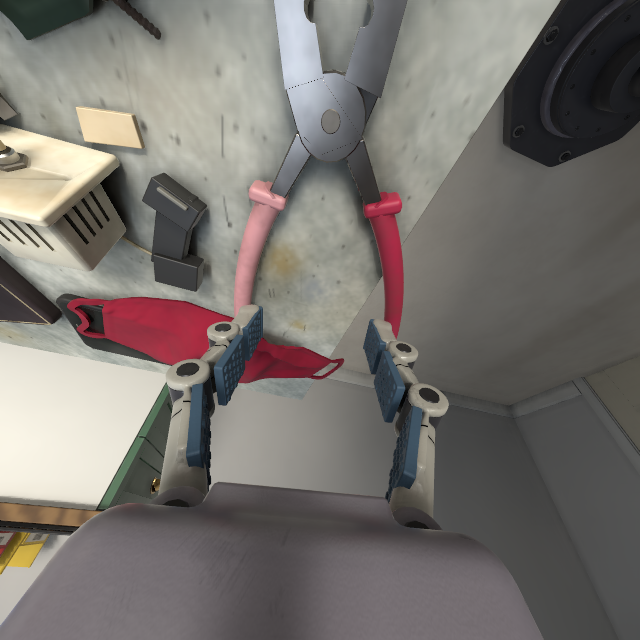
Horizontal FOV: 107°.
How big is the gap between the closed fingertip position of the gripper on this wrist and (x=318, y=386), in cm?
146.3

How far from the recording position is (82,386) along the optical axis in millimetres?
614

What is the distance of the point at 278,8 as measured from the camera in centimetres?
7.0

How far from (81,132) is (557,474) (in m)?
2.471

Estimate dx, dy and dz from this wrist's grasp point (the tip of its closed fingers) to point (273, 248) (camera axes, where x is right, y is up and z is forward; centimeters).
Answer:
(-2.5, 5.6, 0.5)

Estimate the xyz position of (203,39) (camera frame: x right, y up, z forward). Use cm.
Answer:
(-4.2, 10.0, 8.3)

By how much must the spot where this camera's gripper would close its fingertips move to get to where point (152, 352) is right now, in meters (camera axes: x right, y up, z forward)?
(-0.153, -0.019, 0.079)

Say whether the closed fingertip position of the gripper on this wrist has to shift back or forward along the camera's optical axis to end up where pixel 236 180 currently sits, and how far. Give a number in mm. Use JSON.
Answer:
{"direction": "back", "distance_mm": 22}

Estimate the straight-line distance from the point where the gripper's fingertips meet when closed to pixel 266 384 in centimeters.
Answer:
17.2

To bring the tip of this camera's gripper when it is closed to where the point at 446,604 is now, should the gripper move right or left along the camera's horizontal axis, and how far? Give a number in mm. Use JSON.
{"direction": "right", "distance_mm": 22}

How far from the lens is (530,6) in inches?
2.90

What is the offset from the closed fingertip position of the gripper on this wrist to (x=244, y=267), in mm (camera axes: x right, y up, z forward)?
(-42, 43, 2)

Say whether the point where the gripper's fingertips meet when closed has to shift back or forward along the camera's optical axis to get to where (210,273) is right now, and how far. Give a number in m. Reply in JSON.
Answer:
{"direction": "forward", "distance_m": 0.023}

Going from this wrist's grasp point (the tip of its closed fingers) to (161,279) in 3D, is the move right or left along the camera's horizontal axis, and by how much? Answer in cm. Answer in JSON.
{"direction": "left", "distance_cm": 9.3}

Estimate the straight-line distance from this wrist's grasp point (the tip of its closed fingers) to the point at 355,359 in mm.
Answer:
1479

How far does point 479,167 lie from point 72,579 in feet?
3.309

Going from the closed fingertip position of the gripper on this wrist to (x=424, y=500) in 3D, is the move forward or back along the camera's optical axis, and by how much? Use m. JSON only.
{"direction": "back", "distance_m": 0.074}

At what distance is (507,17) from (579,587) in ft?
7.734

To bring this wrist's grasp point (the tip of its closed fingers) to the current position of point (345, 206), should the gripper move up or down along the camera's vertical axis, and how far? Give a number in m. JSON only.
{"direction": "up", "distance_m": 0.071}

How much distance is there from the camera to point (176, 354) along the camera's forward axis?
0.667 ft
